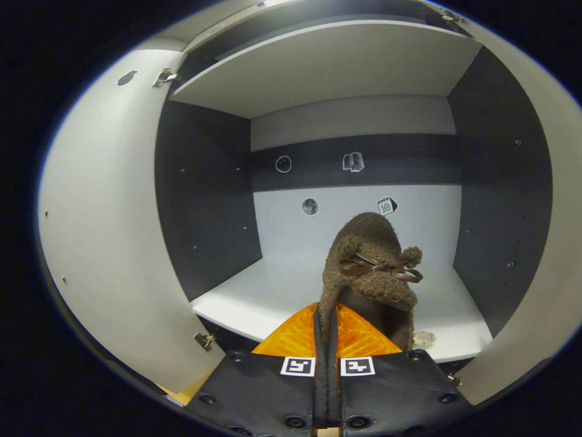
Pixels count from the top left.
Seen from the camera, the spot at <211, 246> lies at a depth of 36.7 centimetres.
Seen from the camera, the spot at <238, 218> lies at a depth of 43.9 centimetres.
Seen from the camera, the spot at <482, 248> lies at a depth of 17.4 centimetres.
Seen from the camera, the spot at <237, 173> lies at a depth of 43.4 centimetres.
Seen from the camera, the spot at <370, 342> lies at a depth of 7.7 centimetres.
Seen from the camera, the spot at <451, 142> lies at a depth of 24.2 centimetres.
